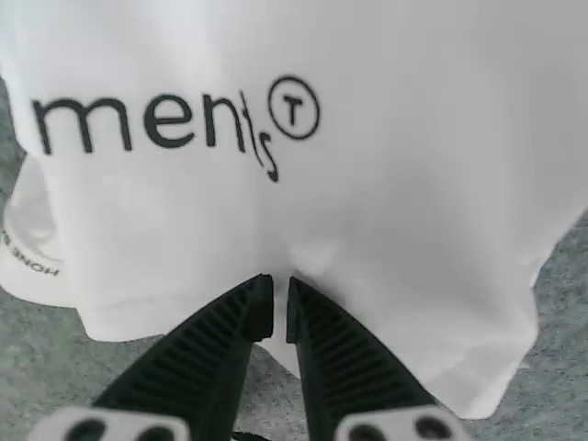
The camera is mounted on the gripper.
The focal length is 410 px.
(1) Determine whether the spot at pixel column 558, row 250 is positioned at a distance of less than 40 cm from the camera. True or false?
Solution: true
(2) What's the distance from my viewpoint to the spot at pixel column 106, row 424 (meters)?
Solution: 0.071 m
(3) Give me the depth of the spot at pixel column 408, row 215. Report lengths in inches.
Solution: 5.6 in
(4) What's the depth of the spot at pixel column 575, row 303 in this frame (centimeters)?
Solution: 18.3 cm
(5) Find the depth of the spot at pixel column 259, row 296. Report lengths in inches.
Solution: 4.7 in
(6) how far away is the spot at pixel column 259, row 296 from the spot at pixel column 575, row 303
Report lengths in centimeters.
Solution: 14.7 cm
